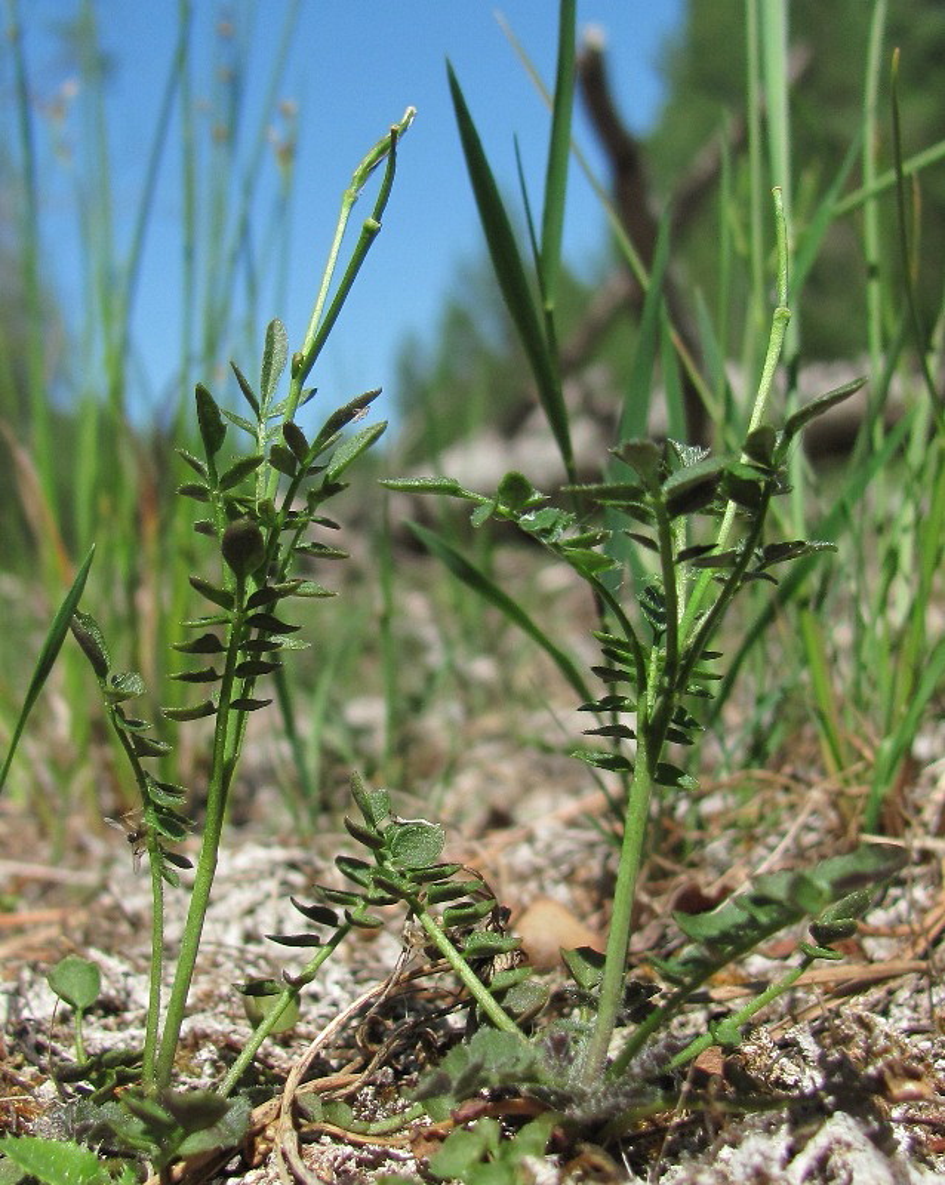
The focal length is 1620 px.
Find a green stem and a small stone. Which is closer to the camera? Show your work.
Green stem: at (205, 849), depth: about 18.9 cm
Small stone: at (553, 932), depth: about 24.4 cm
Depths: 18.9 < 24.4
Closer: green stem
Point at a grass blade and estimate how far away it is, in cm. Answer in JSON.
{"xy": [513, 277], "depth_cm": 22.4}
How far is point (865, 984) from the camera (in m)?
0.227
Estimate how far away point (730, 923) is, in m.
0.174
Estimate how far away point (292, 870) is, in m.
0.293
